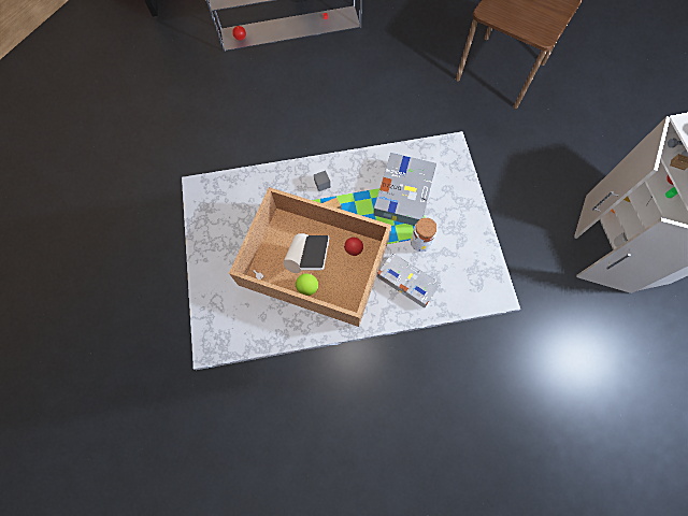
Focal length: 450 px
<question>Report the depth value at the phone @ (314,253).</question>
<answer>1.31 meters</answer>
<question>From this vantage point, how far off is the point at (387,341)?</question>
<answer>2.18 meters</answer>
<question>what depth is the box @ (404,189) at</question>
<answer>1.47 meters</answer>
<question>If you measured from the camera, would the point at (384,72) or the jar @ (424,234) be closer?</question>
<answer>the jar @ (424,234)</answer>
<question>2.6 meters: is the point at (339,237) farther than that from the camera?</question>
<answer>no</answer>
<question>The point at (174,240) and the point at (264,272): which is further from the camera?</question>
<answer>the point at (174,240)</answer>
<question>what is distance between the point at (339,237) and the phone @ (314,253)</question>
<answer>0.18 meters</answer>
